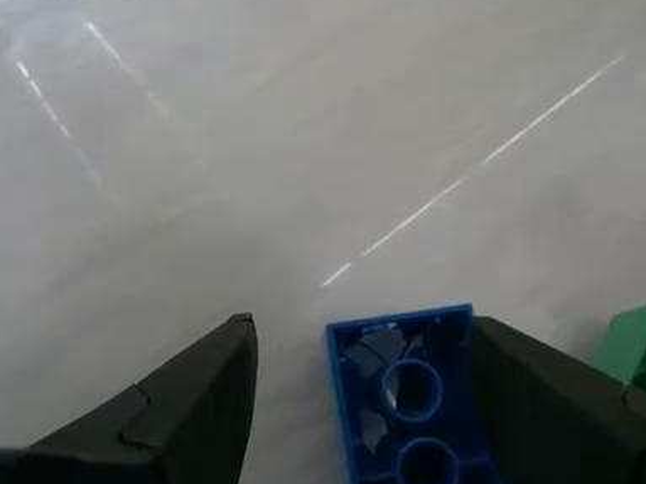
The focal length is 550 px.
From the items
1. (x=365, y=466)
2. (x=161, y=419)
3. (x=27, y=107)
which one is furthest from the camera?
(x=27, y=107)

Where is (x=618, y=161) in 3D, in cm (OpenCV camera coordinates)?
(7.9, -2.2, 14.6)

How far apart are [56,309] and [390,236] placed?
0.268ft

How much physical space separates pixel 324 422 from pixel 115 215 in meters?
0.07

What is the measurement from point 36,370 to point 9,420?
0.01m

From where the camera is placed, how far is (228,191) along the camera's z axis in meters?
0.14

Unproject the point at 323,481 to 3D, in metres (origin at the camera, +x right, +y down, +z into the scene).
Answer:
(0.000, 0.052, 0.119)

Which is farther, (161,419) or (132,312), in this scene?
(132,312)

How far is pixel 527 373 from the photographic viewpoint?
0.08m

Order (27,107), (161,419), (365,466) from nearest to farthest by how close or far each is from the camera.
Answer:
(161,419), (365,466), (27,107)

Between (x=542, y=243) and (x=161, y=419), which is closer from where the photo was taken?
(x=161, y=419)

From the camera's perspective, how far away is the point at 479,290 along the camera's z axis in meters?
0.13

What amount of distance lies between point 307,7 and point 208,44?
0.03m

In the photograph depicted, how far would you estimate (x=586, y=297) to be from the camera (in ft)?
0.44

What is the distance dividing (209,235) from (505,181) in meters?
0.08

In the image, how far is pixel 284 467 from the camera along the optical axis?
0.393ft

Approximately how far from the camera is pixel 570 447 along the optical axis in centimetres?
7.1

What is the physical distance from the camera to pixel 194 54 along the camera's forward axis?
149mm

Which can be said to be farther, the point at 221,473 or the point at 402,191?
the point at 402,191

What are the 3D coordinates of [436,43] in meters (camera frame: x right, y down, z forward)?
(0.032, -0.056, 0.154)

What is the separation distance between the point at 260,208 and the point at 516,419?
7.8cm

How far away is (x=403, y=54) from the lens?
0.15 meters

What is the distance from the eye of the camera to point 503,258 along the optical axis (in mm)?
136
